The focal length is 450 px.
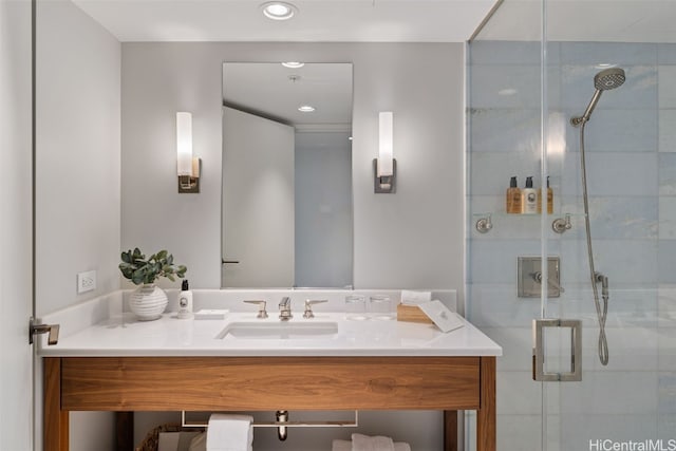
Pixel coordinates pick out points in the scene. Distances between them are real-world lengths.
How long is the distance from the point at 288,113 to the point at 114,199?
2.92ft

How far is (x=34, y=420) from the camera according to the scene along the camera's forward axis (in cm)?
146

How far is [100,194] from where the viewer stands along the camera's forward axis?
75.5 inches

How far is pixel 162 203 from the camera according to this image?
82.9 inches

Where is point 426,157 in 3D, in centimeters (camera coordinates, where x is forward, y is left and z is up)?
(211, -42, 32)

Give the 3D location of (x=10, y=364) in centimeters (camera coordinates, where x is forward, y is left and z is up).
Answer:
(134, 98, -42)

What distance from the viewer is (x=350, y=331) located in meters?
1.75

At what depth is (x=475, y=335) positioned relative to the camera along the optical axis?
169cm

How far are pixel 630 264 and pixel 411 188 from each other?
1.17 meters

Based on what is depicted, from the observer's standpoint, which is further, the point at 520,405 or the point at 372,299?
the point at 372,299

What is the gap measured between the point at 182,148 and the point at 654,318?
73.2 inches

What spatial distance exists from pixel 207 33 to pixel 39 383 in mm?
1539

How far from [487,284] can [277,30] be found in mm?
1425

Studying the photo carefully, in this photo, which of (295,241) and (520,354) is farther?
(295,241)

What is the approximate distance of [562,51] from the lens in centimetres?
124

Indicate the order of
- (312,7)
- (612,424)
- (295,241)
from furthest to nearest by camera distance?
(295,241)
(312,7)
(612,424)

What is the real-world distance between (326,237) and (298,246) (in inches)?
5.6

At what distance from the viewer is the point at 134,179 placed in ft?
6.89

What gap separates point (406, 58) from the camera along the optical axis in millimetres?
2102

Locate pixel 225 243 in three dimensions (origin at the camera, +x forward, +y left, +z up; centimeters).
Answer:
(212, 53, -8)

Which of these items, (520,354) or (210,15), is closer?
(520,354)

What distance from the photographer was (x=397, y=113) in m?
2.11

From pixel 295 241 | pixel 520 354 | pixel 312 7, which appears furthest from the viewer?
pixel 295 241
